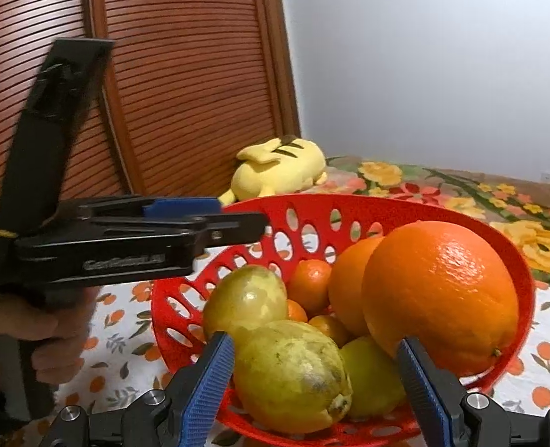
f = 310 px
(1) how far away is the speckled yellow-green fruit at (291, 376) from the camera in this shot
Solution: That's 12.0 centimeters.
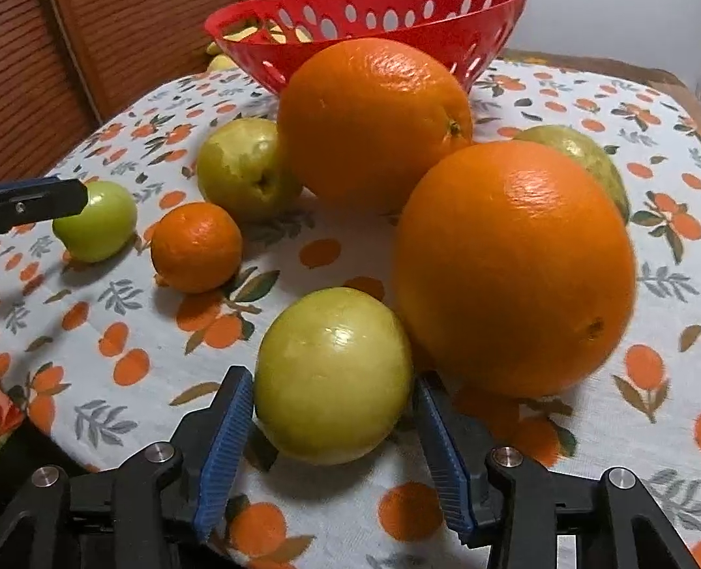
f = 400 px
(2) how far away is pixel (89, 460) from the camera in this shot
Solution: That's 13.4 centimeters.
